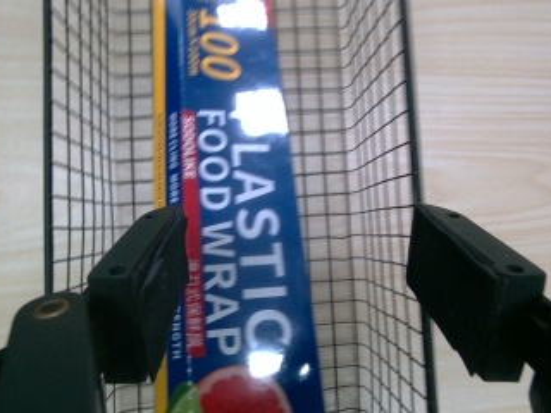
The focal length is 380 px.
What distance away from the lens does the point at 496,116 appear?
249 millimetres

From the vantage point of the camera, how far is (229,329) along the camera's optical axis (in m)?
0.119

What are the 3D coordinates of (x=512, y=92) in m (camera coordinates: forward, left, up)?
(0.252, -0.157, 0.076)

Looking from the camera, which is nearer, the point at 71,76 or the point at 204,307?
the point at 204,307

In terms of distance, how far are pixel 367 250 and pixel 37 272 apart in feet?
0.639

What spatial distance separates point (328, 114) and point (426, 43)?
82 millimetres

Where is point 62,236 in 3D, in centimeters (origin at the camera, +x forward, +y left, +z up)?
(20.8, 12.1, -1.7)

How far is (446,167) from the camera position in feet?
0.796

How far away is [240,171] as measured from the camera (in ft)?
0.441

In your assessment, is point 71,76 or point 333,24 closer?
point 71,76

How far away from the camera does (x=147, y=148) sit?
0.712 feet

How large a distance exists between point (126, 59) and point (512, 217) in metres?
0.261

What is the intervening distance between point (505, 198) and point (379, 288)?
0.336 ft

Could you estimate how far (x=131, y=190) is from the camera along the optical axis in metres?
0.215

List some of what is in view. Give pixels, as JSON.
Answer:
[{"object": "black wire basket", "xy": [371, 172]}]

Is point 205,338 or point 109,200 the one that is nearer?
point 205,338

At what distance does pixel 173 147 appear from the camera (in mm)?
136

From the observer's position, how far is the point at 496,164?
247 millimetres
